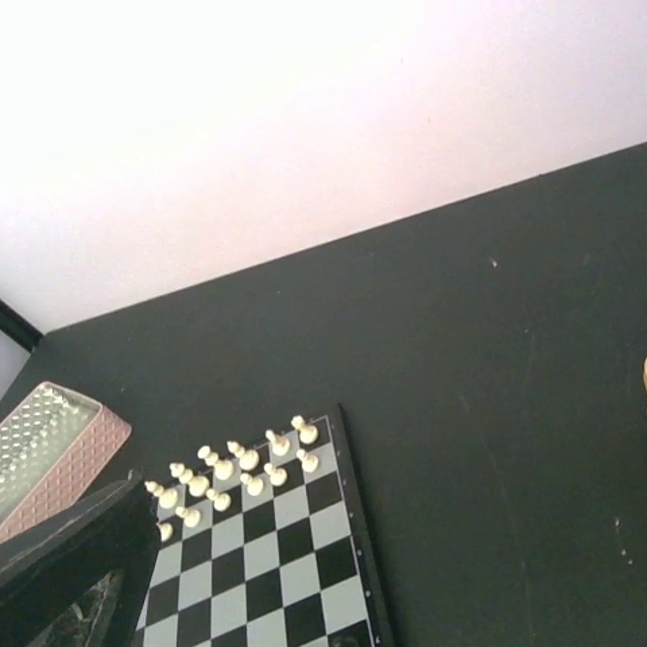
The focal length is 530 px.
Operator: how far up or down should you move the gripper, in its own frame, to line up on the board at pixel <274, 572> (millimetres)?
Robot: 288 millimetres down
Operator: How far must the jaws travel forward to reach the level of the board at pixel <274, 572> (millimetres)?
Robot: 217 millimetres
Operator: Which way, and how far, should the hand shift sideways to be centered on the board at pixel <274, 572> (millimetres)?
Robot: 96 millimetres to the left
